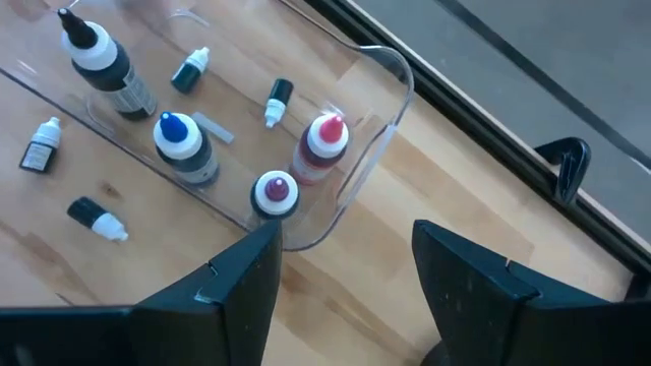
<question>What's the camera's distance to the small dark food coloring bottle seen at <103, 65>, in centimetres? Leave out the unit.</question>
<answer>22.3</answer>
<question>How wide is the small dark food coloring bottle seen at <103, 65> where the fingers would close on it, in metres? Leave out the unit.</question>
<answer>0.035</answer>
